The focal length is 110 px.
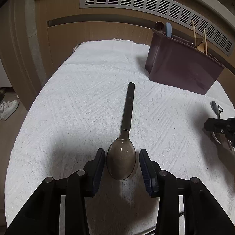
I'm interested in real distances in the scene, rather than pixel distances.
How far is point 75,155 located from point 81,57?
0.789 feet

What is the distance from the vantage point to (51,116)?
0.14 meters

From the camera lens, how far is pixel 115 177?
103 millimetres

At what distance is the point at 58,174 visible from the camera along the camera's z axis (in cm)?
9.8

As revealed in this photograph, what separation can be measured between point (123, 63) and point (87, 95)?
5.10 inches

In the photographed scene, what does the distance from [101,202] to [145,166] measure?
6.0 cm

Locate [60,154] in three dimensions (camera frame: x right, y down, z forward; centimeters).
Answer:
(-6.6, 4.2, 11.2)

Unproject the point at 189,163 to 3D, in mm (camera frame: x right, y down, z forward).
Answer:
(99, 63, 121)

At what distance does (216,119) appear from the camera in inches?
5.16

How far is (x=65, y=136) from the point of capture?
0.413 feet

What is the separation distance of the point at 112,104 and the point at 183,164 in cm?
13.2

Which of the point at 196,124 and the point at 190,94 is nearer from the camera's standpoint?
the point at 196,124

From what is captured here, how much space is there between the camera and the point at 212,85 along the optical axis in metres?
0.27

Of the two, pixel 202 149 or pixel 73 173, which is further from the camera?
pixel 202 149

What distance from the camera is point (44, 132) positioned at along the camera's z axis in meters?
0.12

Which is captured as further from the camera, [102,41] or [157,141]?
[102,41]

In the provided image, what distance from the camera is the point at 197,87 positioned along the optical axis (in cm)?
20.6
